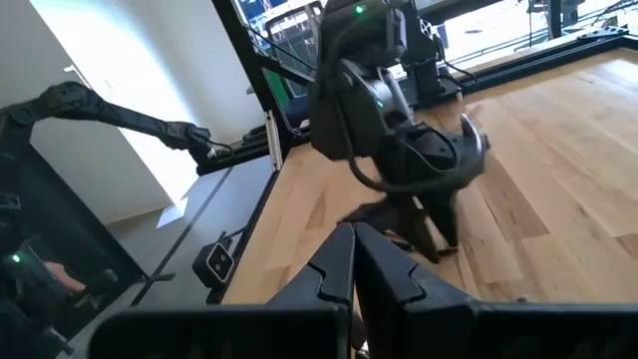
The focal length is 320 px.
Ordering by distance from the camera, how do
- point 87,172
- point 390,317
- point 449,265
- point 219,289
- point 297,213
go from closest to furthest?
point 390,317 → point 449,265 → point 219,289 → point 297,213 → point 87,172

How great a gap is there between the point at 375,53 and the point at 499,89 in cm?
51.2

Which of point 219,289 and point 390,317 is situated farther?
point 219,289

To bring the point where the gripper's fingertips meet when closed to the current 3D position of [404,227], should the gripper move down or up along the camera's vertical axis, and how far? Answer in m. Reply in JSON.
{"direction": "down", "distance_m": 0.027}

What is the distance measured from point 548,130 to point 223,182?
2942 millimetres

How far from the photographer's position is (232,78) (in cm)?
324.8

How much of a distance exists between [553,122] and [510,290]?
13.17 inches

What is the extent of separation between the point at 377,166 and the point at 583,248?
21.3 cm

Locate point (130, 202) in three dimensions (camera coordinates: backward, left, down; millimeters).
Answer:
(-3036, 1854, 229)

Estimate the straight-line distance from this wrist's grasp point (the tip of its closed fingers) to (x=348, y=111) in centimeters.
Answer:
15.6

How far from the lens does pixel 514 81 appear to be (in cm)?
67.7

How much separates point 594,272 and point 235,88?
338.4 centimetres

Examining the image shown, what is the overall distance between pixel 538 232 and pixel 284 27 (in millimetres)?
2573

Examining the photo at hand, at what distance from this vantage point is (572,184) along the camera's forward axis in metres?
0.379

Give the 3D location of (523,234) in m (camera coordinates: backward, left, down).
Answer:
(-0.345, -0.215, 0.061)

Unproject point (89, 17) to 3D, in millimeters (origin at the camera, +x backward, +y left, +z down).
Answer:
(-2541, 1887, -1290)

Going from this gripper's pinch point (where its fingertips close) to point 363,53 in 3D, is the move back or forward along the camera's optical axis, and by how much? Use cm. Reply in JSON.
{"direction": "forward", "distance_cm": 18.1}

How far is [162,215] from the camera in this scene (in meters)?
2.965

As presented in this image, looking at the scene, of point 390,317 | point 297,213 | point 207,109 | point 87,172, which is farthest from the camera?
point 207,109

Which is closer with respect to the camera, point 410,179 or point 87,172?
point 410,179

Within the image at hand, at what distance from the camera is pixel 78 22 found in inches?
96.48

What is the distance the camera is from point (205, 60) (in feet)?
10.381

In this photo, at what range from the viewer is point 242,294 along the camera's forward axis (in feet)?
1.410

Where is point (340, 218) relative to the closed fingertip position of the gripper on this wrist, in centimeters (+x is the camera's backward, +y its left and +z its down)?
(-38.5, -1.3, 4.3)

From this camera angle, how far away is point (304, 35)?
256.3cm

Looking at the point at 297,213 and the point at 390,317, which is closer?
the point at 390,317

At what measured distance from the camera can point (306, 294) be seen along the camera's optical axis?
6.0 cm
